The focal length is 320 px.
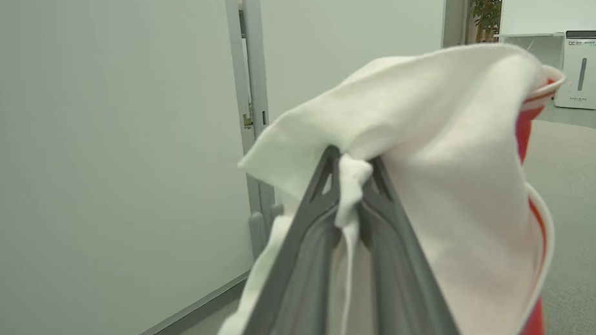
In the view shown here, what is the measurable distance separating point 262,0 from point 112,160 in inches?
18.21

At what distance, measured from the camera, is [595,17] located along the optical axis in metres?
2.466

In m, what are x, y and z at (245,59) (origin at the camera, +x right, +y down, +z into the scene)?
(-0.122, -0.253, 0.738)

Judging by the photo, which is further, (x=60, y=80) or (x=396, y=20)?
(x=396, y=20)

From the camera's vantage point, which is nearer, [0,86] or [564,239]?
[564,239]

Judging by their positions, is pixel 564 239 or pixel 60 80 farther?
pixel 60 80

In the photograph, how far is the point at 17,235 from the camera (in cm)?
56.6

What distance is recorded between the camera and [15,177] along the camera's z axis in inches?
21.42

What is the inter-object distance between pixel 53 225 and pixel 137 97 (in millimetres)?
262

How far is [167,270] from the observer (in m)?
0.756

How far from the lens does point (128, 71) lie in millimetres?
601

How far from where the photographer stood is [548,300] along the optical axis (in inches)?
14.34

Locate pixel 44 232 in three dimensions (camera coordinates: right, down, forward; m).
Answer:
(-0.428, 0.109, 0.590)

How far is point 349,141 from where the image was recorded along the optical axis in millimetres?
91

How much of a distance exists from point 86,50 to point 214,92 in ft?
0.779

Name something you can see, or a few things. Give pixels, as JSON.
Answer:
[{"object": "white cloth", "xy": [445, 173]}]

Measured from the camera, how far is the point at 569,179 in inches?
23.82

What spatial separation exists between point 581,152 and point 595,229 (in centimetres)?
40.8
